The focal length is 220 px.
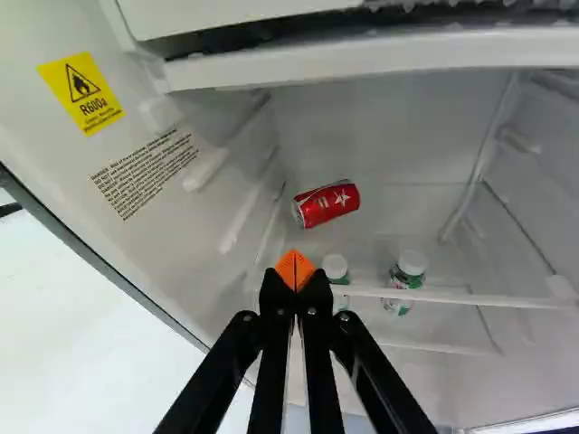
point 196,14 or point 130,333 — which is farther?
point 130,333

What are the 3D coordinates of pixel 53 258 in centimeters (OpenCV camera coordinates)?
(-116.2, 14.8, 99.3)

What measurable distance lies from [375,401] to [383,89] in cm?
40.4

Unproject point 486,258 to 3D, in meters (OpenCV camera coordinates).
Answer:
(0.335, 0.056, 0.382)

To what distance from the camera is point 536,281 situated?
10.91 inches

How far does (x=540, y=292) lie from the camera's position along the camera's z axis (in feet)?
0.882

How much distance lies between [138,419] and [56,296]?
0.671 metres

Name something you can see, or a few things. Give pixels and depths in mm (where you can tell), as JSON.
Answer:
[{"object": "red can", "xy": [327, 204]}, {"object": "white ledge", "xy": [379, 57], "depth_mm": 117}]

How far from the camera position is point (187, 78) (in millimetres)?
139

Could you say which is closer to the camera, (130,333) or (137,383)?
(137,383)

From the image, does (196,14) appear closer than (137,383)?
Yes

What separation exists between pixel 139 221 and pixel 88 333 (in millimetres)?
887

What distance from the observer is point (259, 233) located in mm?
344

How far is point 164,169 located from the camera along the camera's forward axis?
160 millimetres

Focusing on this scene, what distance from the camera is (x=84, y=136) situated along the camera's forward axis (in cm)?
10.9

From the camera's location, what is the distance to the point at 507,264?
0.334m

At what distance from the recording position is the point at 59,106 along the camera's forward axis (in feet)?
0.318

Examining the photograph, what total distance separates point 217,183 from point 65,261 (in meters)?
1.249
